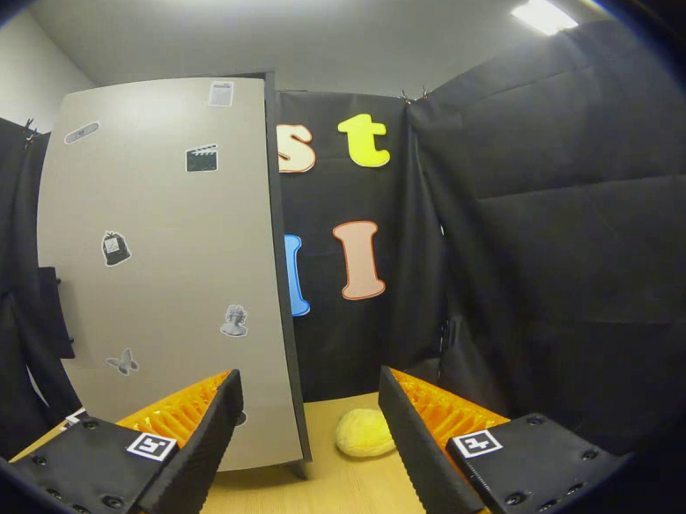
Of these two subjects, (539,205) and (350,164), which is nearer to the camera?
(539,205)

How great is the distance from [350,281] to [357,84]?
1.01 m

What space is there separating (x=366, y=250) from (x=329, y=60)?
3.442ft

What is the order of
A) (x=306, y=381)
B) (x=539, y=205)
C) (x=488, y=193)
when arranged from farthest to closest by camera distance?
1. (x=306, y=381)
2. (x=488, y=193)
3. (x=539, y=205)

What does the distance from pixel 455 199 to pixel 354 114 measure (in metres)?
0.59

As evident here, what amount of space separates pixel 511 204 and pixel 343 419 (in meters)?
0.83

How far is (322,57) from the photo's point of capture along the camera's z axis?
3.370ft

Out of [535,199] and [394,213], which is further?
[394,213]

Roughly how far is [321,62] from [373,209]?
0.85m

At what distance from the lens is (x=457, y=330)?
3.178ft

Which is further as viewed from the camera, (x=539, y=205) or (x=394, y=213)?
(x=394, y=213)

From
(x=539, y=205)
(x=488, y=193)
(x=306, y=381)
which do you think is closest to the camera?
(x=539, y=205)

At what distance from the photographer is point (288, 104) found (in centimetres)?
96.8

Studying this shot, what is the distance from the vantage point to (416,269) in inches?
41.70

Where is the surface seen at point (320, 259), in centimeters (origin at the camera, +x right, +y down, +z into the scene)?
(-7.9, 0.9, 97.5)

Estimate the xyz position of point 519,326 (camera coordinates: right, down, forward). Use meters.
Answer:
(0.547, 0.236, 0.718)

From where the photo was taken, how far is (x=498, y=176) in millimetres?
757

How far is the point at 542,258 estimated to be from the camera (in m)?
0.65

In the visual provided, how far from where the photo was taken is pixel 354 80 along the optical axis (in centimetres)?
107.8

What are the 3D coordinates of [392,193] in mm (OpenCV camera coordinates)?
(201, -287, 1085)

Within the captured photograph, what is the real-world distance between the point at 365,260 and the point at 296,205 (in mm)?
338

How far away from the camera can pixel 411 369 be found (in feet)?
3.41

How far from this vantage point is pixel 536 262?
662mm
